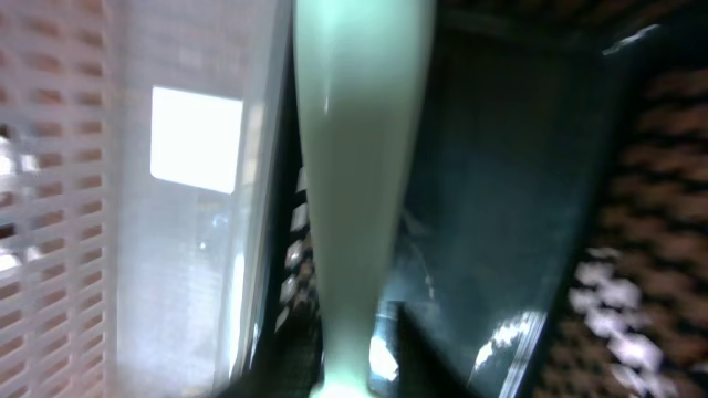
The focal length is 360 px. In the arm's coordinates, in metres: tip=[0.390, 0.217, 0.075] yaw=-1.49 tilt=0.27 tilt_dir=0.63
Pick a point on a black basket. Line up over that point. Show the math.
Black basket: at (509, 221)
Going straight down, the gripper lands at: (376, 236)
Error right in the picture ≈ 0.061 m
Error up in the picture ≈ 0.010 m
Picture right, in the arm's axes = (cos(yaw), sin(yaw)) = (cos(-1.49), sin(-1.49)) = (0.081, -0.997)
Picture up, in the arm's axes = (-sin(yaw), cos(yaw)) = (0.997, 0.081)
Move = error right × picture right + error up × picture up = 0.061 × (0.081, -0.997) + 0.010 × (0.997, 0.081) = (0.015, -0.060) m
Goal = tip + move = (0.390, 0.217) + (0.015, -0.060) = (0.405, 0.157) m
Distance to move = √(0.015² + (-0.060)²) = 0.062 m
Lined up to begin with (within 0.02 m)? 0.062 ≥ 0.02, so no
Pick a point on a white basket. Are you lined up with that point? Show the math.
White basket: at (100, 221)
Going straight down, the gripper lands at: (376, 236)
Error right in the picture ≈ -0.153 m
Error up in the picture ≈ 0.000 m
Picture right, in the arm's axes = (cos(yaw), sin(yaw)) = (cos(-1.49), sin(-1.49)) = (0.081, -0.997)
Picture up, in the arm's axes = (-sin(yaw), cos(yaw)) = (0.997, 0.081)
Move = error right × picture right + error up × picture up = -0.153 × (0.081, -0.997) + 0.000 × (0.997, 0.081) = (-0.012, 0.153) m
Goal = tip + move = (0.390, 0.217) + (-0.012, 0.153) = (0.378, 0.370) m
Distance to move = √((-0.012)² + 0.153²) = 0.153 m
Lined up (within 0.02 m)? 0.153 ≥ 0.02, so no
